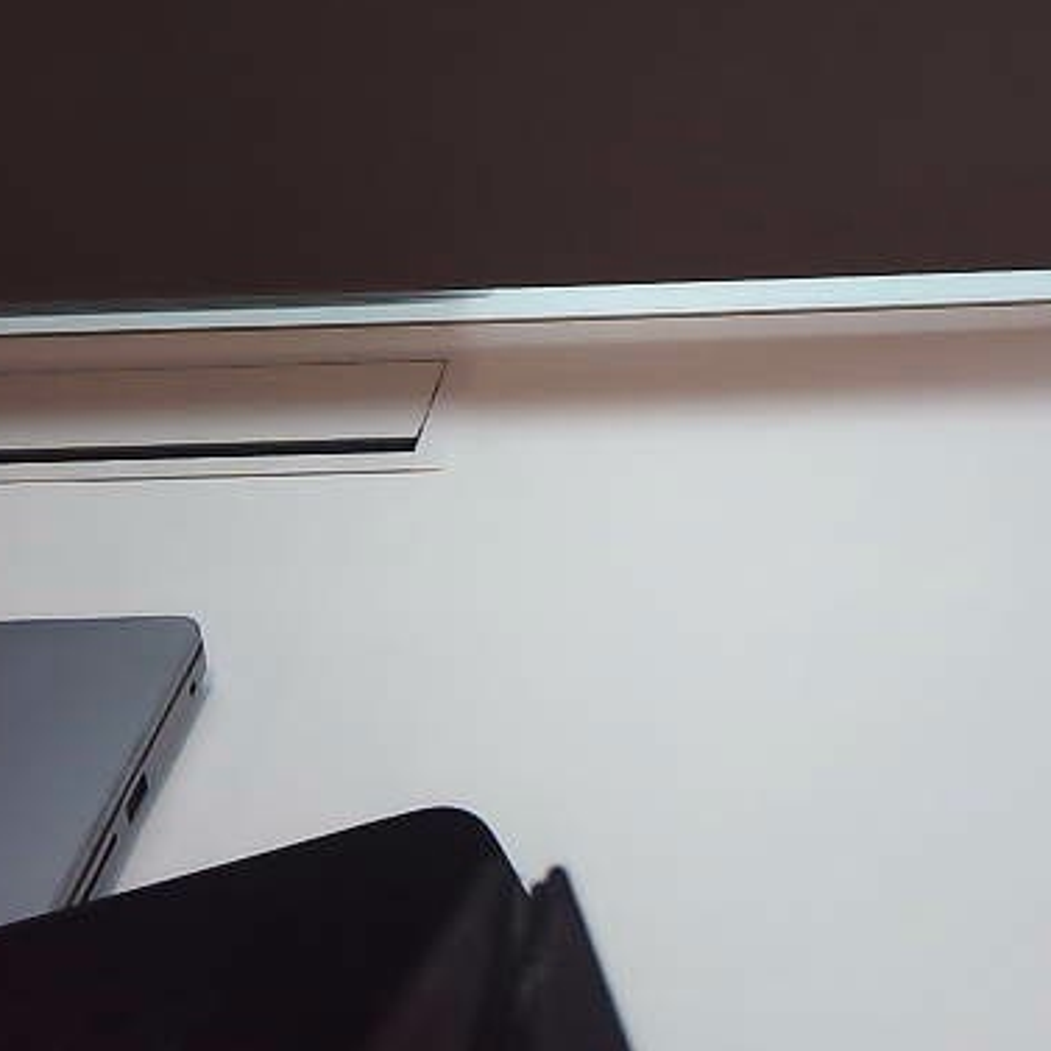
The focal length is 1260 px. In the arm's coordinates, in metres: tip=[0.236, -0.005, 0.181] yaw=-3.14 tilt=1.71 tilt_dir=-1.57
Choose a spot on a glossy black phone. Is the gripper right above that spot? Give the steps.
Glossy black phone: pixel (163, 965)
Spot straight below the gripper: below the image
Offset right in the image ≈ -0.105 m
Offset up in the image ≈ 0.135 m
Image right, in the arm's axes = (cos(yaw), sin(yaw)) = (cos(-3.14), sin(-3.14)) = (-1.000, -0.002)
Image up, in the arm's axes = (-sin(yaw), cos(yaw)) = (0.002, -1.000)
Move = offset right × image right + offset up × image up = -0.105 × (-1.000, -0.002) + 0.135 × (0.002, -1.000) = (0.105, -0.135) m
Goal = tip + move = (0.236, -0.005) + (0.105, -0.135) = (0.341, -0.140) m
Length of the move = √(0.105² + (-0.135)²) = 0.171 m
Lined up (within 0.02 m)? 0.171 ≥ 0.02, so no
